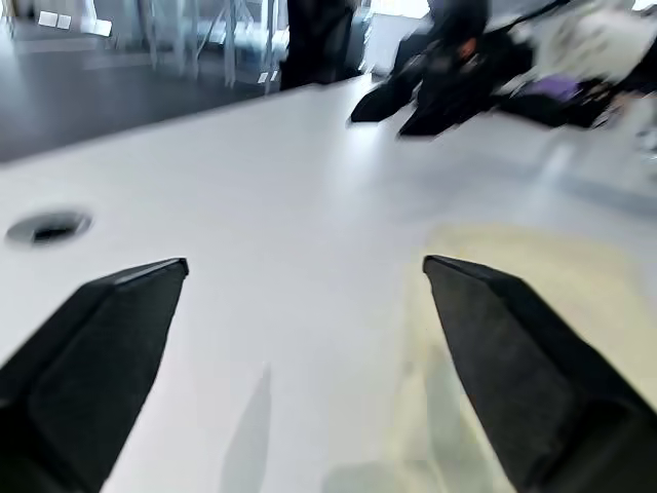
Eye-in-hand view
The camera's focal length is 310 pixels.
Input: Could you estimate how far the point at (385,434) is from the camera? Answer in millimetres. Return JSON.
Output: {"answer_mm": 161}
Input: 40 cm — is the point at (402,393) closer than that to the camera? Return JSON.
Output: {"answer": true}
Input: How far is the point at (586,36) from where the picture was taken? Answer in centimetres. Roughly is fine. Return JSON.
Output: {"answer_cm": 28}
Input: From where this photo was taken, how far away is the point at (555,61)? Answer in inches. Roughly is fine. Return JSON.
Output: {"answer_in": 12}
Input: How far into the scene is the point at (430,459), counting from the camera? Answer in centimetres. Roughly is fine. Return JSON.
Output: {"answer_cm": 15}
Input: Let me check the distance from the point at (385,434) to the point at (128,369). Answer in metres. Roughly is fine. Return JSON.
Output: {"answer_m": 0.14}
